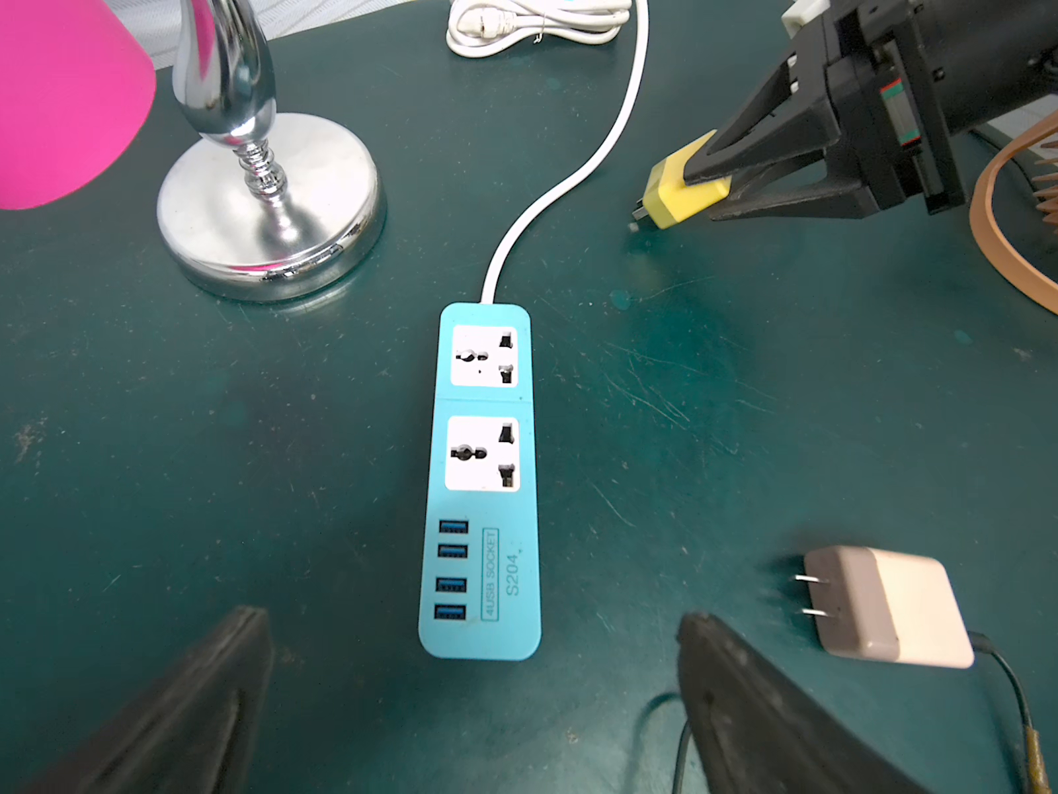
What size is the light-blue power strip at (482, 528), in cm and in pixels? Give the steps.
Actual size ≈ 15.2 cm
Opposite edges: (479, 658), (489, 304)
Apparent size = √((489 − 479)² + (658 − 304)²) = 354 px
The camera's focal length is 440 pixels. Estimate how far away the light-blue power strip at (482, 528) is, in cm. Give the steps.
Distance = focal length × actual size / apparent size = 440 × 15.2 / 354 = 18.9 cm
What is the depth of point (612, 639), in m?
0.197
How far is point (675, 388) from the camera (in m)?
0.251
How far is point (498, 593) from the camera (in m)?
0.178
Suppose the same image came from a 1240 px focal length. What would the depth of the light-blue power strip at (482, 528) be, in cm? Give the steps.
Distance = focal length × actual size / apparent size = 1240 × 15.2 / 354 = 53.2 cm
